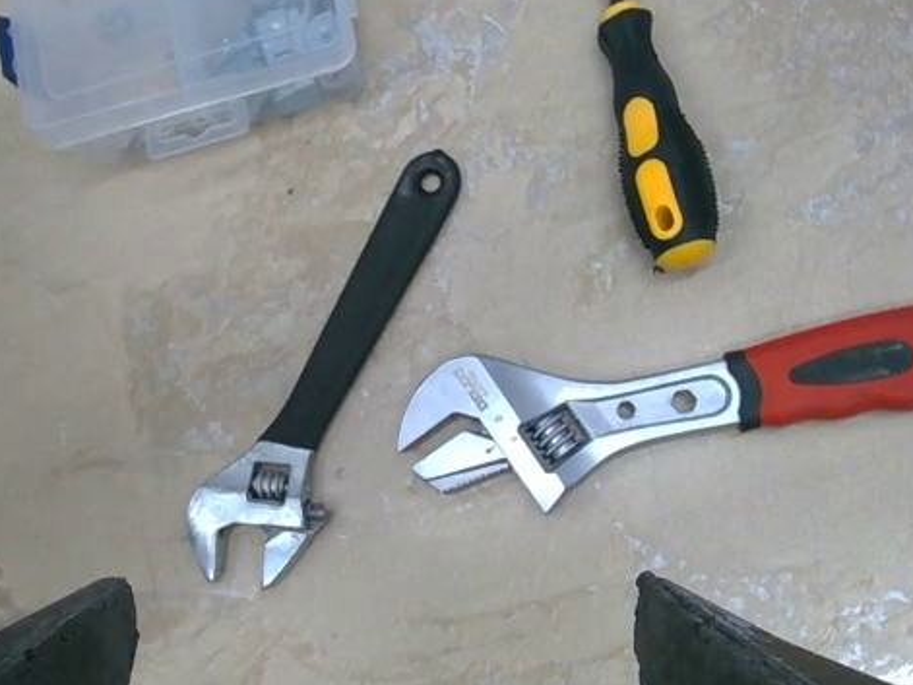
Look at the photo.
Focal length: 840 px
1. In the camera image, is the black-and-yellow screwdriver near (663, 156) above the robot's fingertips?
yes
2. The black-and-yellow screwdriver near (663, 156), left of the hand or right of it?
right
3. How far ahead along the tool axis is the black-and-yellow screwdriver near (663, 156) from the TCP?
0.195 m
